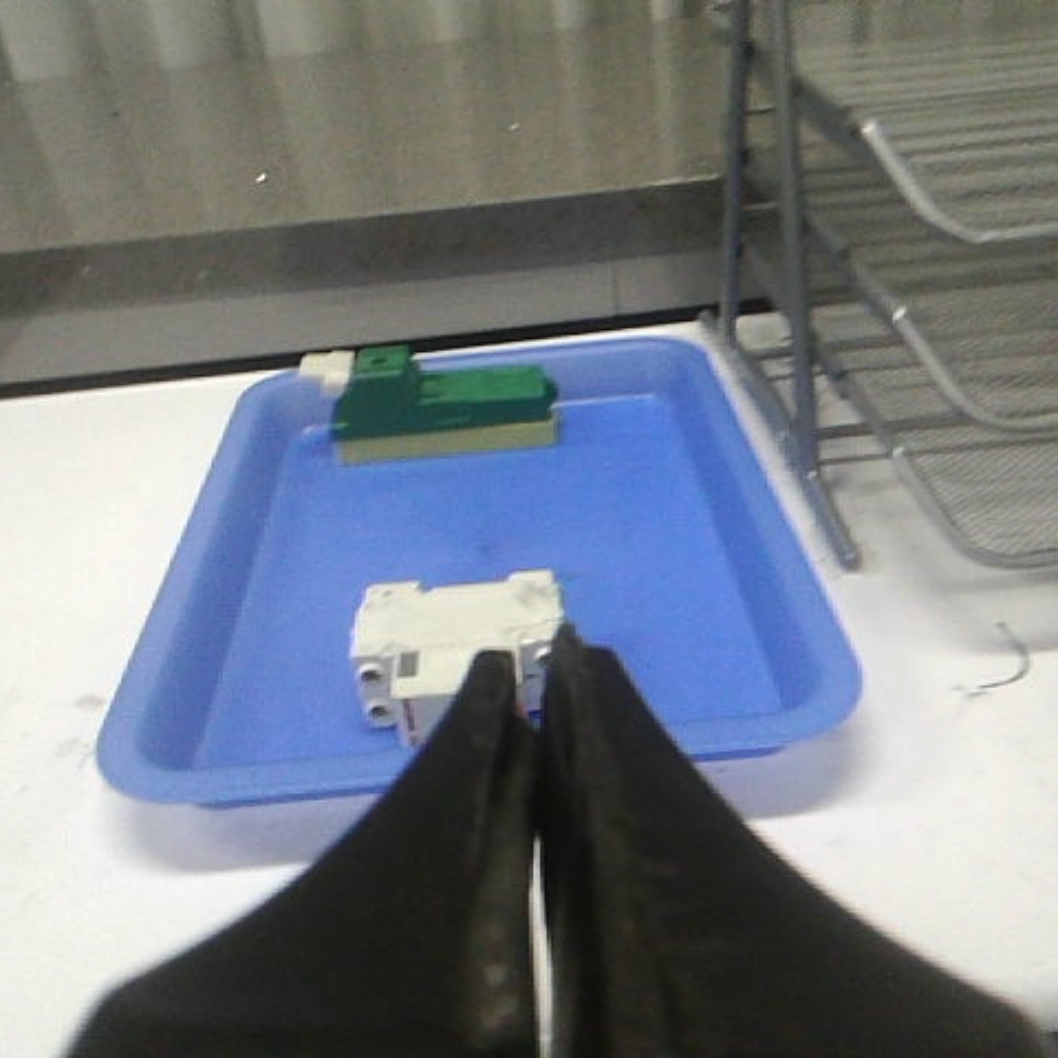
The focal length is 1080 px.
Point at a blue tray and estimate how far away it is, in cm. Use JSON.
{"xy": [651, 512], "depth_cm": 51.0}
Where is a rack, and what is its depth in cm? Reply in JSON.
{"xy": [946, 170], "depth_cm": 42.8}
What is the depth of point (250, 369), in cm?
70.8
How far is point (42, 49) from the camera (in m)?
1.185
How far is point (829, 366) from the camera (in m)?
0.471
